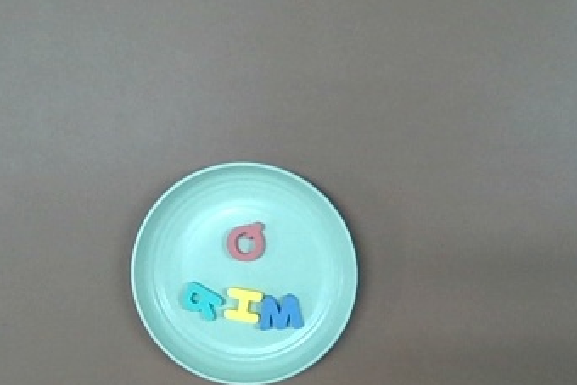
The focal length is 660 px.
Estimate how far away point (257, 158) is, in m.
0.585
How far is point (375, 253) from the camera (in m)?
0.597
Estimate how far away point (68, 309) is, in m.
0.613
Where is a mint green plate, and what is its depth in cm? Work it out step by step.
Pixel: (308, 263)
Edges: (131, 273), (357, 273)
Size in the image = 357 - 131 = 226 px
Real size ≈ 19.9 cm
Distance from the camera = focal length * real size / size in the image = 660 * 19.9 / 226 = 58.1 cm
